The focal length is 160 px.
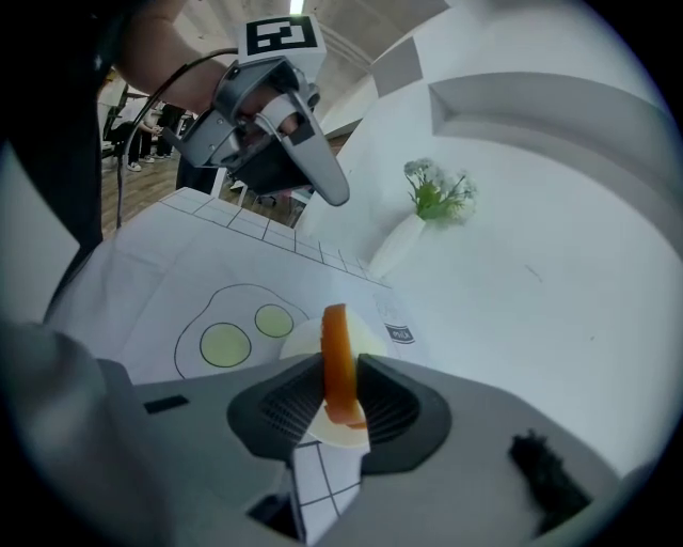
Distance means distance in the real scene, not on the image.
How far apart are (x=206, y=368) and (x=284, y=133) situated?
205 millimetres

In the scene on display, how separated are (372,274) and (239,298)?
374 mm

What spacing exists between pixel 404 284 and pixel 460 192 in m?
0.284

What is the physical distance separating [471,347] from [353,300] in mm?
269

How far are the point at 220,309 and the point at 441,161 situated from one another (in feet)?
2.287

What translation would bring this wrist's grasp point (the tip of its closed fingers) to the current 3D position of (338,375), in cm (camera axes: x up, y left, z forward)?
(-1.9, -0.4, -0.6)

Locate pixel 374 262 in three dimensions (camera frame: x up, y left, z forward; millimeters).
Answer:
(28, -94, 477)

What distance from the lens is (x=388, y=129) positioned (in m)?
0.466

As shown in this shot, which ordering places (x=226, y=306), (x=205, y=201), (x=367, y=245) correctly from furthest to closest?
(x=367, y=245), (x=205, y=201), (x=226, y=306)

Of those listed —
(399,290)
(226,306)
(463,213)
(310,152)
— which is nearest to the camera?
(310,152)

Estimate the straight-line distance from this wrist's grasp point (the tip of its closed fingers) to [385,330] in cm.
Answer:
22.7

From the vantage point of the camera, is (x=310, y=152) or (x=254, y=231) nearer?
(x=310, y=152)

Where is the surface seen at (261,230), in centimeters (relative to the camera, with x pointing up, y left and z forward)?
(8.8, 17.1, 31.5)

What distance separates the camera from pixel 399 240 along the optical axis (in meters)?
0.423

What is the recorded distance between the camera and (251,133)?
10.7cm

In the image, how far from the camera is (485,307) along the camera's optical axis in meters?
0.265

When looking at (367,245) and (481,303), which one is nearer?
(481,303)

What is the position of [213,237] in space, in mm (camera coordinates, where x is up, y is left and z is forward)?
(55, 209, 218)

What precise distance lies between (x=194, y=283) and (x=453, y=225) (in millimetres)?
536

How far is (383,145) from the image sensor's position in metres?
0.503

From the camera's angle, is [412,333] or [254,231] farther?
[412,333]

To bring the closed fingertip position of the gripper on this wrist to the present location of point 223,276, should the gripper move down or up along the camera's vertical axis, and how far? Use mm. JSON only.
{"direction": "up", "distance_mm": 47}

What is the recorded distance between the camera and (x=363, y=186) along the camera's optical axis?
1.945 ft

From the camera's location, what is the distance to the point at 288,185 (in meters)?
0.146

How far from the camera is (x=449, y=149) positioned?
415 millimetres

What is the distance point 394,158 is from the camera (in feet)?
1.765

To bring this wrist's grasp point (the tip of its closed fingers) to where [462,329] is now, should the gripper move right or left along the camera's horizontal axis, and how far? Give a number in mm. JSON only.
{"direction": "right", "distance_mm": 265}
